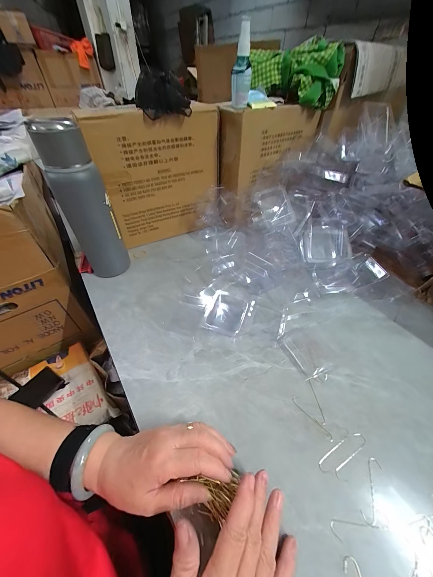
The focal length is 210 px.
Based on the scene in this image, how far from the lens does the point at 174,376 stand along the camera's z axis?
0.33 meters

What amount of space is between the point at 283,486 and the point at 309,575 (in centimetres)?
6.3

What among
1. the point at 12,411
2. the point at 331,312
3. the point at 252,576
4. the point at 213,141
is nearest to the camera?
the point at 252,576

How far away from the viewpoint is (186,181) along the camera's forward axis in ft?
1.71

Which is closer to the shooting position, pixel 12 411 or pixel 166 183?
pixel 12 411

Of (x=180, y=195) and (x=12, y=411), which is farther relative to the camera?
(x=180, y=195)

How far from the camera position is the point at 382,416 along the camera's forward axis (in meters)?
0.30

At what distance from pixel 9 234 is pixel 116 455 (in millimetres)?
466

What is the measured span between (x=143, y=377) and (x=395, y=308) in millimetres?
493

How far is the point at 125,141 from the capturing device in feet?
1.35

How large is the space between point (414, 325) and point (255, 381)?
33.4cm

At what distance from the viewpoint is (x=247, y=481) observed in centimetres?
20.9

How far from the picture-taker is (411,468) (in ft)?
0.85

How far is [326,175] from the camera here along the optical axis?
1.814 ft

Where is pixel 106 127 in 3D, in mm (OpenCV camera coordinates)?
(-204, -299, 397)

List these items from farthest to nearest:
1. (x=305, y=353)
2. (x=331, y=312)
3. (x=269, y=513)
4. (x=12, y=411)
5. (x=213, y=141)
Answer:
(x=213, y=141), (x=331, y=312), (x=305, y=353), (x=12, y=411), (x=269, y=513)

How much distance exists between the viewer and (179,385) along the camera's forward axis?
318mm

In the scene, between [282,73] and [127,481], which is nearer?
[127,481]

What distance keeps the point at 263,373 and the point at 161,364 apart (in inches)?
6.35

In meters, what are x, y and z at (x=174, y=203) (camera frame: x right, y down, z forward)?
(-0.106, -0.215, 0.538)

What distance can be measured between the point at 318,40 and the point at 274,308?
617mm

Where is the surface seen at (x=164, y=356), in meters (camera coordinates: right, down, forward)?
(-0.085, 0.112, 0.352)

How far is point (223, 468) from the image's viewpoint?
220mm
